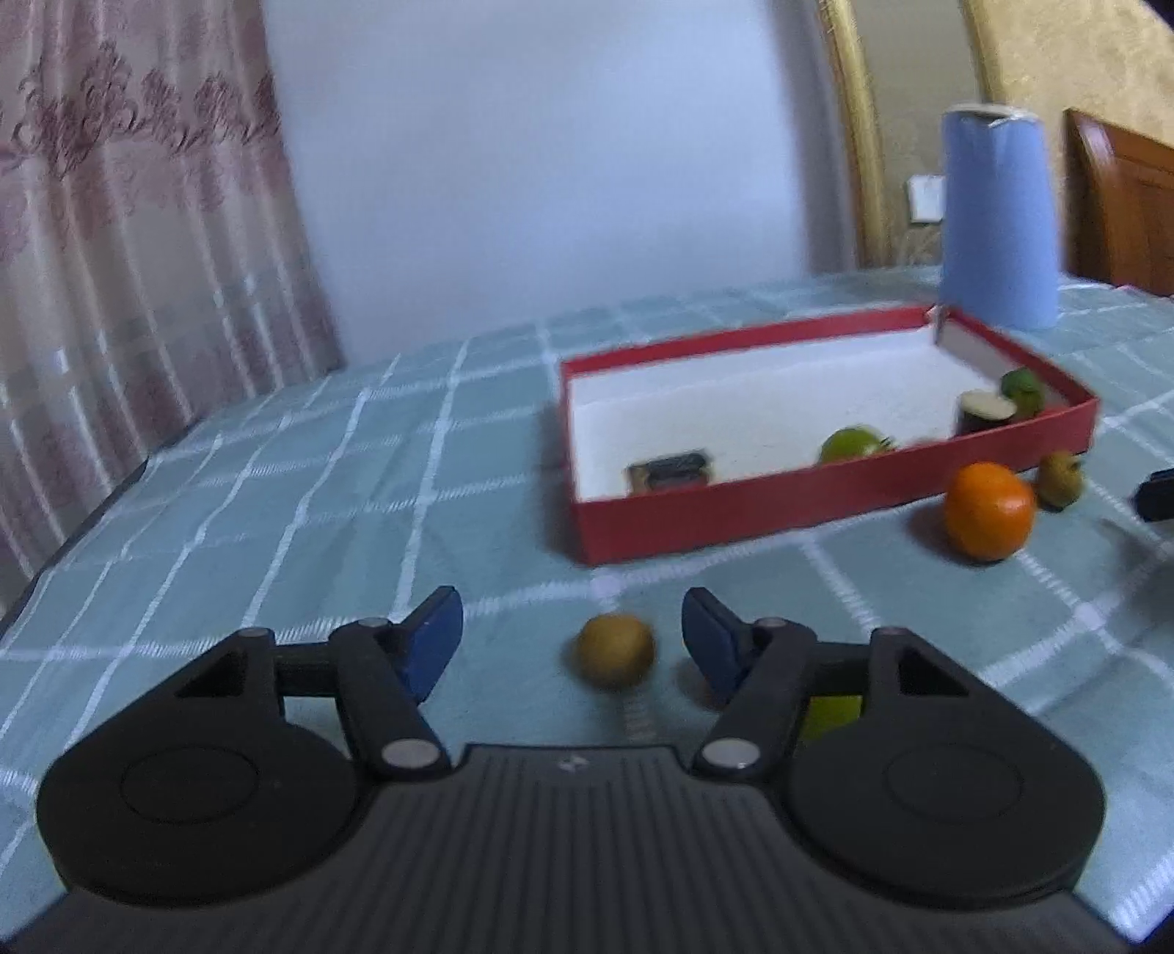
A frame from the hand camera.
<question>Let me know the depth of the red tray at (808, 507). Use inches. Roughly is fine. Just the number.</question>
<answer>9</answer>
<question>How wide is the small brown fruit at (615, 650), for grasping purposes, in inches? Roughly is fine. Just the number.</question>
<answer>1</answer>
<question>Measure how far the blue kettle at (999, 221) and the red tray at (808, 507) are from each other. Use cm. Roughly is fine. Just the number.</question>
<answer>43</answer>
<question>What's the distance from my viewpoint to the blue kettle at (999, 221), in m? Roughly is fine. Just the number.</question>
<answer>0.37</answer>
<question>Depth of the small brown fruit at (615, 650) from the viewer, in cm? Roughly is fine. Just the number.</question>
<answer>17</answer>
